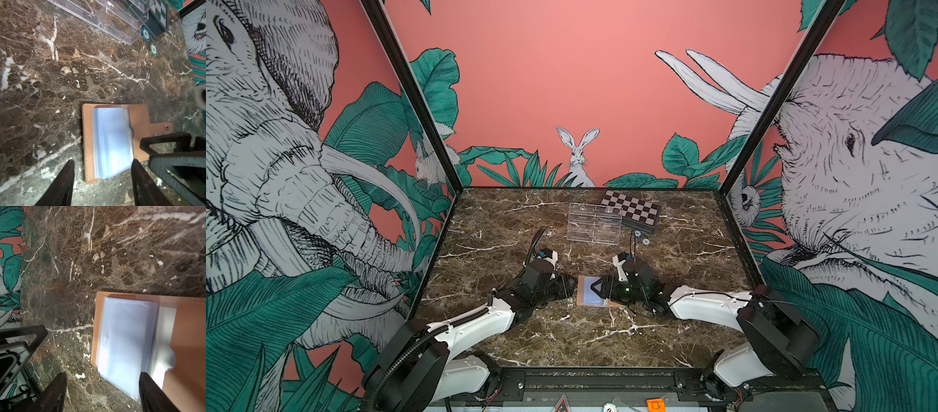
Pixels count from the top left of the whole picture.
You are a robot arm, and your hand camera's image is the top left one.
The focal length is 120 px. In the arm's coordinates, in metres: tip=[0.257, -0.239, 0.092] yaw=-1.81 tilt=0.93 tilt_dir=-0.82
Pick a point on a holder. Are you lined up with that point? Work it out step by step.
Holder: at (111, 139)
Going straight down, the gripper lands at: (65, 153)
Gap right in the picture ≈ 0.069 m
Gap up in the picture ≈ 0.016 m
Picture right, in the arm's axes = (cos(yaw), sin(yaw)) = (cos(-1.81), sin(-1.81)) = (-0.237, -0.972)
Picture up, in the arm's axes = (-sin(yaw), cos(yaw)) = (0.972, -0.237)
Move = gap right · picture right + gap up · picture up = 0.069 · (-0.237, -0.972) + 0.016 · (0.972, -0.237) = (-0.001, -0.071) m
New position = tip + move = (0.257, -0.239) + (-0.001, -0.071) = (0.256, -0.310) m
Distance to move = √((-0.001)² + (-0.071)²) = 0.071 m
Lined up (within 0.02 m)? 0.071 ≥ 0.02, so no
